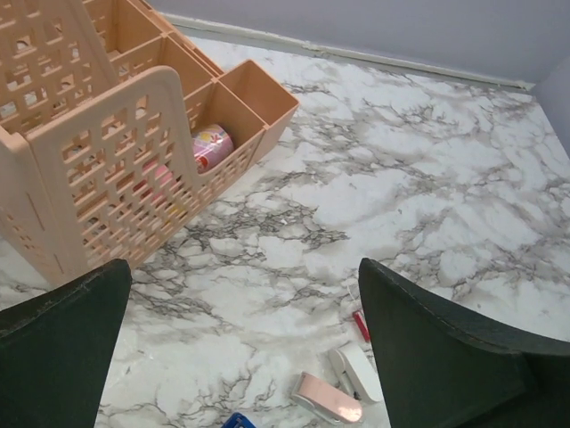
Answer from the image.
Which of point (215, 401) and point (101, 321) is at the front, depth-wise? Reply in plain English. Point (101, 321) is closer to the camera.
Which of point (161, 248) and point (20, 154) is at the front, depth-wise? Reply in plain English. Point (20, 154) is closer to the camera.
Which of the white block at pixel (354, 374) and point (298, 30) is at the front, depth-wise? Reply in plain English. The white block at pixel (354, 374) is closer to the camera.
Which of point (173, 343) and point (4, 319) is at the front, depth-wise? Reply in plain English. Point (4, 319) is closer to the camera.
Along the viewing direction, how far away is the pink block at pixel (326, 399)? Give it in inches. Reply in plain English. Close to 14.7 inches.
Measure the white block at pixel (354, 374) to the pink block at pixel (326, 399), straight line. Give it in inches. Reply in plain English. Somewhere around 1.7 inches.
